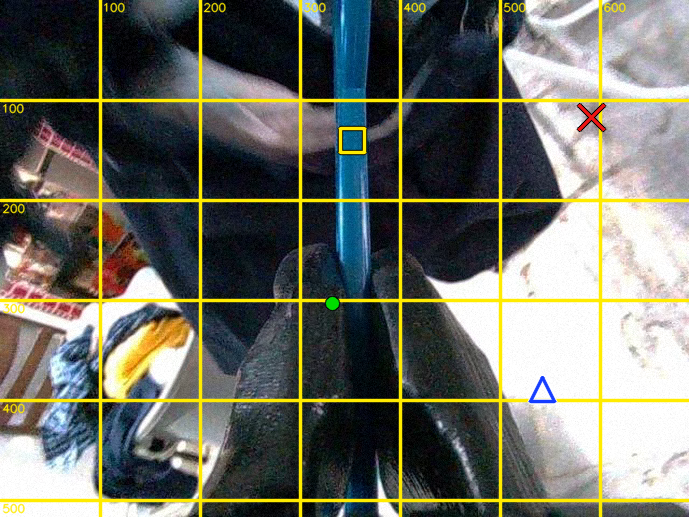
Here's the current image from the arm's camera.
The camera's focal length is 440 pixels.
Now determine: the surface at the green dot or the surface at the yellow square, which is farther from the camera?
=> the surface at the yellow square
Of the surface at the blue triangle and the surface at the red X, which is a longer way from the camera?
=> the surface at the red X
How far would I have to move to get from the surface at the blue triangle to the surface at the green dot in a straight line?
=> 90.1 centimetres
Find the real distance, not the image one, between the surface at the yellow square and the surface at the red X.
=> 113.3 centimetres
